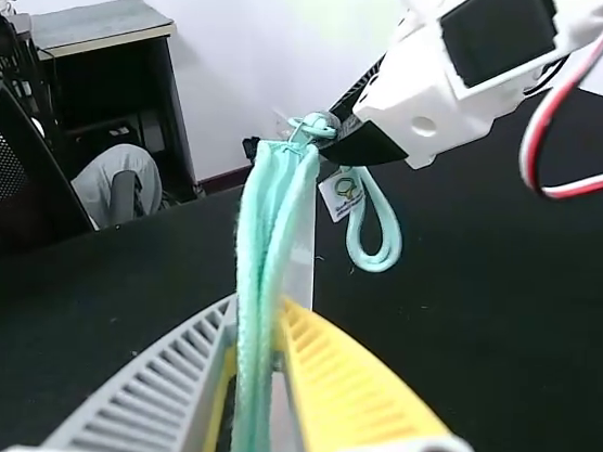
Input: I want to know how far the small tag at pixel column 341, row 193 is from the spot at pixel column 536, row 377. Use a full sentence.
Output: The distance of the small tag at pixel column 341, row 193 from the spot at pixel column 536, row 377 is about 208 mm.
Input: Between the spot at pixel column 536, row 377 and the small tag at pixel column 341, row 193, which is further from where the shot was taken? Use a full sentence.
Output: Given the small tag at pixel column 341, row 193 and the spot at pixel column 536, row 377, the farther one from the lens is the spot at pixel column 536, row 377.
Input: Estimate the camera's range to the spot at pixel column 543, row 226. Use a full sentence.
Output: The spot at pixel column 543, row 226 is at a depth of 487 mm.
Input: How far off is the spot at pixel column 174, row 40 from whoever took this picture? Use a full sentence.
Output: The depth of the spot at pixel column 174, row 40 is 1579 mm.
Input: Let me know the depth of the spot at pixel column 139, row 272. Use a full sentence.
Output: As far as I can tell, the spot at pixel column 139, row 272 is 458 mm from the camera.
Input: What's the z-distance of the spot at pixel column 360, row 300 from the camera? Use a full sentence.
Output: Along the camera's viewing axis, the spot at pixel column 360, row 300 is 416 mm out.
